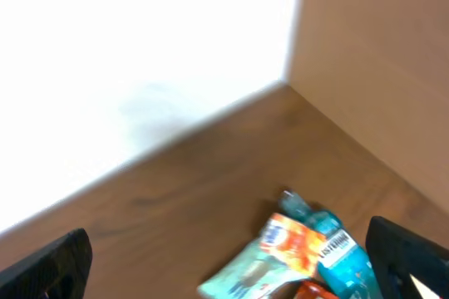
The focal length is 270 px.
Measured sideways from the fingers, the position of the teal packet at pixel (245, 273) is 3.0 cm right.
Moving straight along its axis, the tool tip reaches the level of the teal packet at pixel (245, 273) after 18.4 cm.
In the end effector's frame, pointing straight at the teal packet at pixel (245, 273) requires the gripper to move down.
